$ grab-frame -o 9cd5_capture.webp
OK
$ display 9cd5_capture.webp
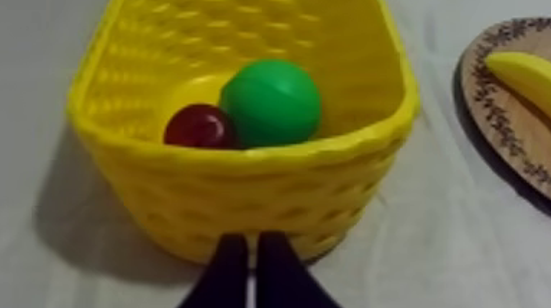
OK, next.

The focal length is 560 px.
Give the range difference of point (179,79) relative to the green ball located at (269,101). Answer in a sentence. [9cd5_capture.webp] The camera's distance to point (179,79) is greater than its distance to the green ball located at (269,101) by 0.085 meters.
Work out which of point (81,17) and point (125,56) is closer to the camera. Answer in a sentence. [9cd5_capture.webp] The nearer to the camera, of point (81,17) and point (125,56), is point (125,56).
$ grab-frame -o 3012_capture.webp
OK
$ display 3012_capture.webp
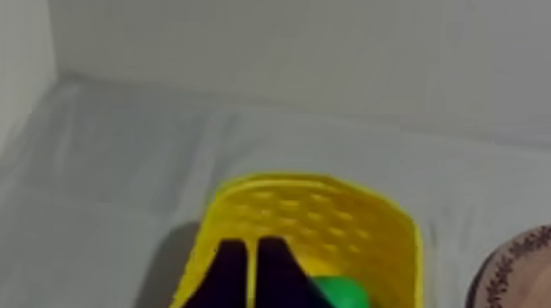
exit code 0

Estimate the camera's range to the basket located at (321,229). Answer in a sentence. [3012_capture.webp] The basket located at (321,229) has a depth from the camera of 0.546 meters.
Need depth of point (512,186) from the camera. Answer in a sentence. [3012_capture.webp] The camera is separated from point (512,186) by 0.693 meters.
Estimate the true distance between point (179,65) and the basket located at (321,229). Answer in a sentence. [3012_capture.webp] Measured in 3D, the distance from point (179,65) to the basket located at (321,229) is 0.330 meters.
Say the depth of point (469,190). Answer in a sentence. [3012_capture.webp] The camera sees point (469,190) at a depth of 0.678 meters.
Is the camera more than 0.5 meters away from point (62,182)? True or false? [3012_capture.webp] True.
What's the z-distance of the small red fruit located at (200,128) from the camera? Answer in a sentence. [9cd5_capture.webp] In camera coordinates, the small red fruit located at (200,128) has a depth of 0.347 meters.
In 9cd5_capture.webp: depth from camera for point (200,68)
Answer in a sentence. The range from the camera to point (200,68) is 0.461 meters.
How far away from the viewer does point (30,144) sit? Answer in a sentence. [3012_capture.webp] The estimated depth of point (30,144) from the camera is 0.656 meters.
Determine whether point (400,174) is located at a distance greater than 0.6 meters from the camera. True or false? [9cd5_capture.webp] False.
